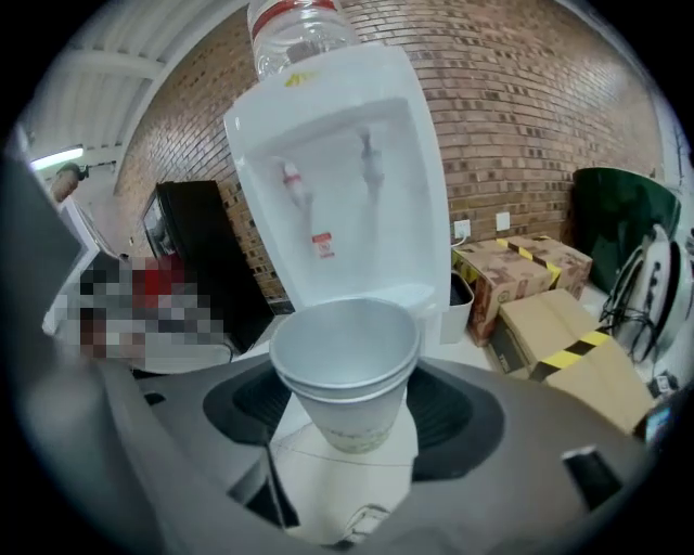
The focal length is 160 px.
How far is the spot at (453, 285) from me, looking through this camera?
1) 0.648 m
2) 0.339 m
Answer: 1)
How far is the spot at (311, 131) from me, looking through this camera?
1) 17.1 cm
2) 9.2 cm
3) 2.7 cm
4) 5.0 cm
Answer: 1)
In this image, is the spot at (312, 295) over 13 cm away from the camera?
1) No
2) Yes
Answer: 2)
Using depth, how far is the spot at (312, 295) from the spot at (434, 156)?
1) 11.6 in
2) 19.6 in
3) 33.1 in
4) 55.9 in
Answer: 1)
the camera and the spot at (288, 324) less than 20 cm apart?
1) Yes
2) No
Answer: 1)
